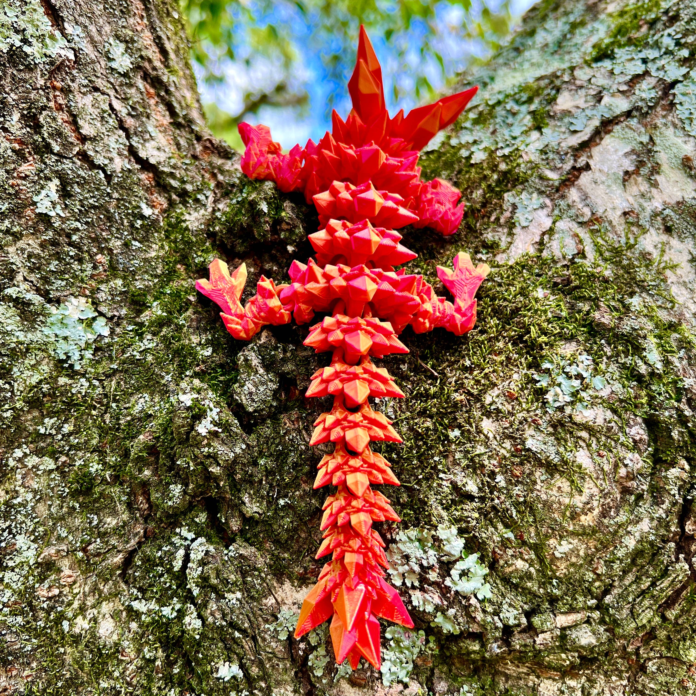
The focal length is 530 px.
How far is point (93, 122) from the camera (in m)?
0.216
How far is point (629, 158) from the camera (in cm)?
24.0
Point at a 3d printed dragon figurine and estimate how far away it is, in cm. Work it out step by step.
Pixel: (357, 319)
Endpoints: (352, 665), (362, 27)
Apparent size = √((362 - 352)² + (665 - 27)²) = 638 px
Real size ≈ 25.0 cm
Distance = focal length · real size / apparent size = 530 · 25.0 / 638 = 20.8 cm
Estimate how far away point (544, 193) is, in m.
0.245
